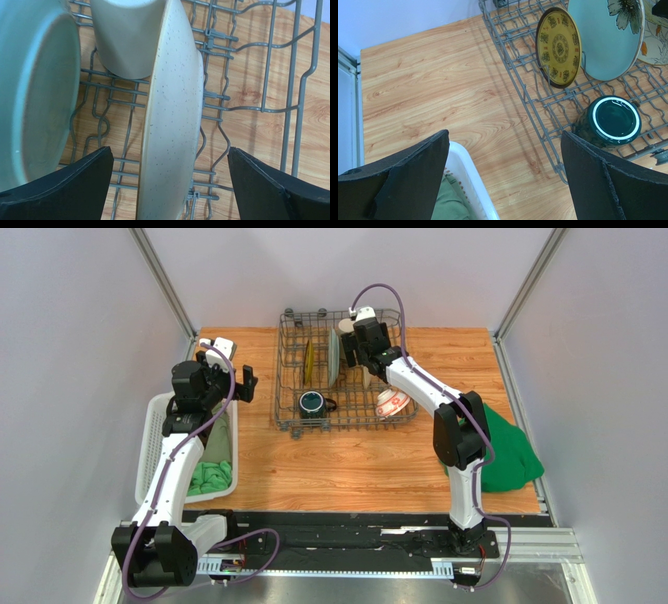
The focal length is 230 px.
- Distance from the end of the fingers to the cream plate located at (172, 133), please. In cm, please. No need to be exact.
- around 4cm
